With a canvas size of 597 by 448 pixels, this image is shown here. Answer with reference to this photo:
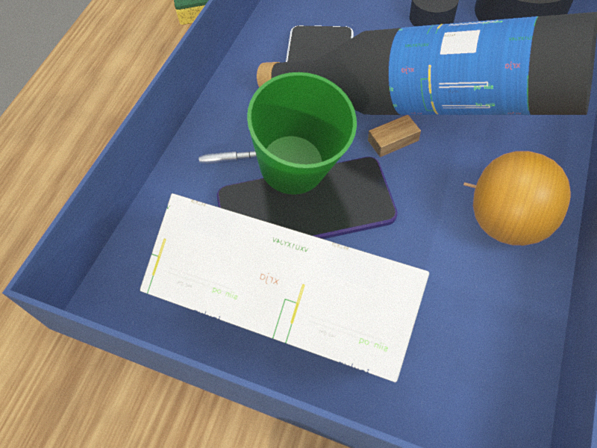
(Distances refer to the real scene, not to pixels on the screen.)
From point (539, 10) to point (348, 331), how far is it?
1.373ft

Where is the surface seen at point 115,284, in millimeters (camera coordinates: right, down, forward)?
(-159, 53, 460)

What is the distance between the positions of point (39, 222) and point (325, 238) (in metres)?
0.271

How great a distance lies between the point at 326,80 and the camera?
43.8 cm

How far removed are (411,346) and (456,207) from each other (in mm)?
140

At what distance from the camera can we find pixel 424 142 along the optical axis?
0.521 m

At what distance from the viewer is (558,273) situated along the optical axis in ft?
1.453

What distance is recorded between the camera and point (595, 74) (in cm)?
55.5

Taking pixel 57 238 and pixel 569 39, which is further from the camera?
pixel 57 238

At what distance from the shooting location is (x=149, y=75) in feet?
1.951

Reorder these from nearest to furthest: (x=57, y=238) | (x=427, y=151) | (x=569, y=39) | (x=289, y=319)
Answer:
(x=289, y=319)
(x=569, y=39)
(x=57, y=238)
(x=427, y=151)

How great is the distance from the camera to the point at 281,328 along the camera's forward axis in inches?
14.06

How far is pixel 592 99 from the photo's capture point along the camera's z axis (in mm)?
538

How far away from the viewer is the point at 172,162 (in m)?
0.526

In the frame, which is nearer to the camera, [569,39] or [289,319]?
[289,319]

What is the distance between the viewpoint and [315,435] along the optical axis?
0.391 meters

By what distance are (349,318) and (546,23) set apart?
265 mm

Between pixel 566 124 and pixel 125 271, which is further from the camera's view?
pixel 566 124

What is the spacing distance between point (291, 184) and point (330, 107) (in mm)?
73

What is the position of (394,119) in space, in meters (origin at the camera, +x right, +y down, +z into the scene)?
(0.097, -0.106, 0.539)

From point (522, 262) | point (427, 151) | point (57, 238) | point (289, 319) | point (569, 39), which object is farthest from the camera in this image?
point (427, 151)

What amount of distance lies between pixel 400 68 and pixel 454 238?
0.153 metres

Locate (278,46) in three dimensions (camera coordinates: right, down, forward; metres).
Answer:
(-0.022, -0.201, 0.603)
